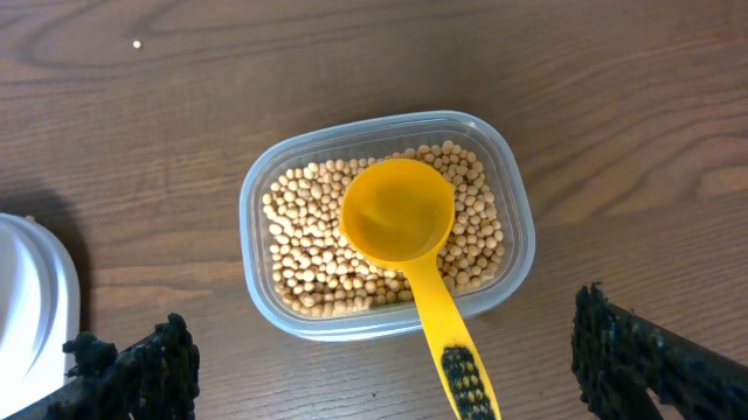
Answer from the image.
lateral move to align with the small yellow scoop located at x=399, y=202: 0.7 inches to the right
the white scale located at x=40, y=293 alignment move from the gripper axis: 8.7 inches to the left, 3.3 inches down
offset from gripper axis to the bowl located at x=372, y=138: 0.0 inches to the right, 0.6 inches up
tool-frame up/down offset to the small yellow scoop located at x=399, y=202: 0.9 inches down
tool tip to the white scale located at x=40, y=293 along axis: 5.1 inches
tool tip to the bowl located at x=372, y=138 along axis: 6.0 inches
